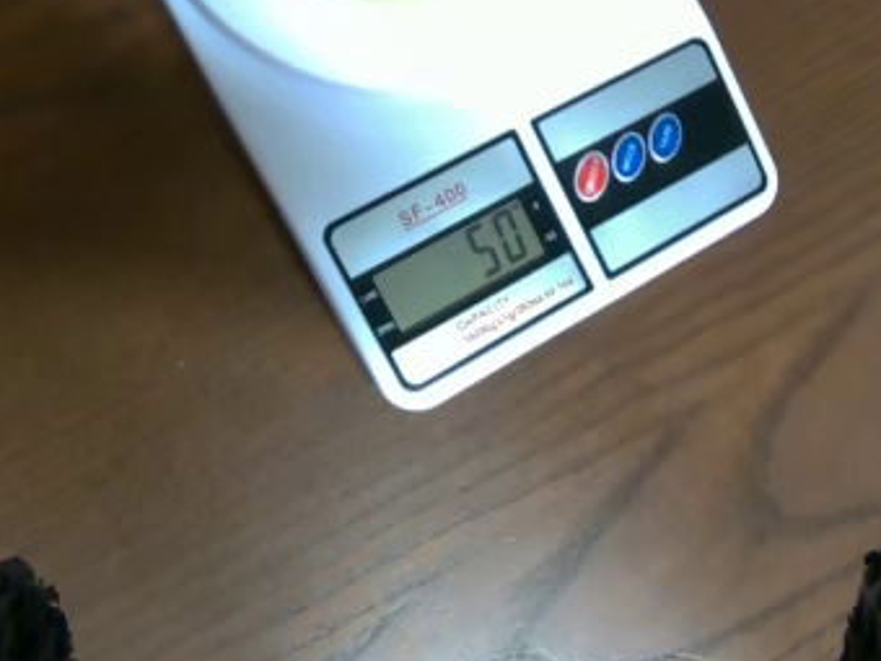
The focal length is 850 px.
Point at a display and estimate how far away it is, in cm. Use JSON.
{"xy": [491, 244], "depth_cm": 25.4}
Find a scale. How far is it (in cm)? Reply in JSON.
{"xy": [501, 141], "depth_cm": 25.5}
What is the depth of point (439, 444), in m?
0.265
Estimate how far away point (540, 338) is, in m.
0.259
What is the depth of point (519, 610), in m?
0.265
